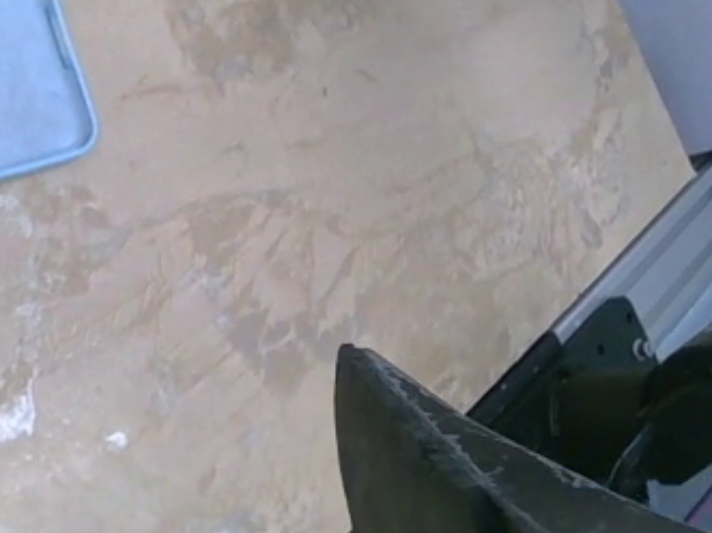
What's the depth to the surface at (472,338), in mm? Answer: 548 millimeters from the camera.
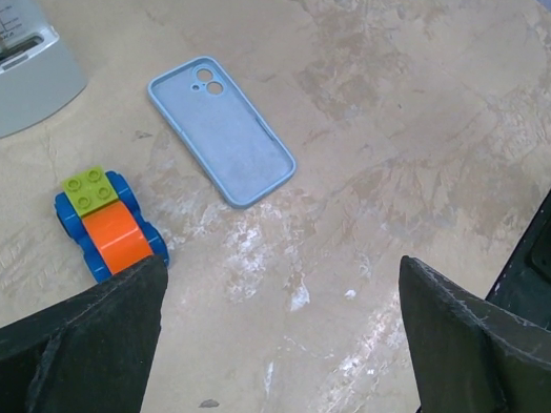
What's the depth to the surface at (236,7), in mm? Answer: 490 millimeters from the camera.
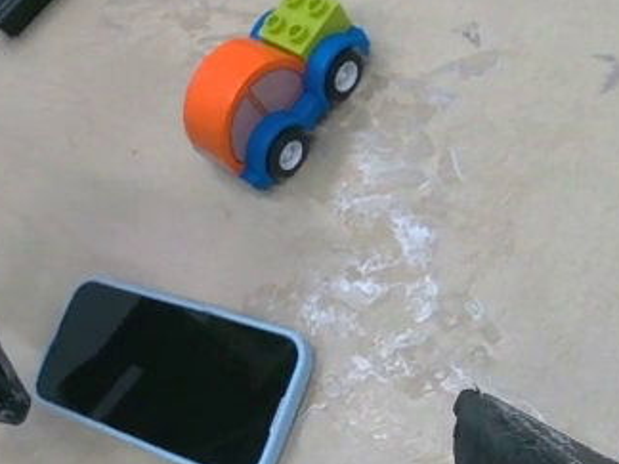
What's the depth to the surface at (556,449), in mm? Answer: 114 millimeters from the camera.
